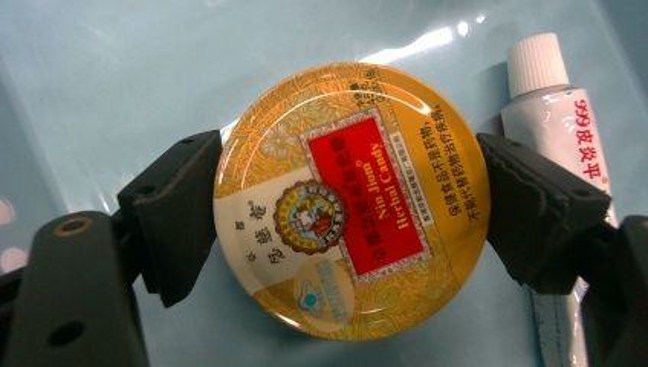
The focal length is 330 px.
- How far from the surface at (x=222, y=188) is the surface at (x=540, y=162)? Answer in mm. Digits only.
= 73
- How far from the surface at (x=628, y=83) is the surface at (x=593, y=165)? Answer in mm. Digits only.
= 48
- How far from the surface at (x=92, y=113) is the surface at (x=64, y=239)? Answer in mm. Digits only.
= 62
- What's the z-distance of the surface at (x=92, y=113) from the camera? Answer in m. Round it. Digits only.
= 0.11
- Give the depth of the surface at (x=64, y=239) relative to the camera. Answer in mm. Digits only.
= 61
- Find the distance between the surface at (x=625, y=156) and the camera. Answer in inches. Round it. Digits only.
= 4
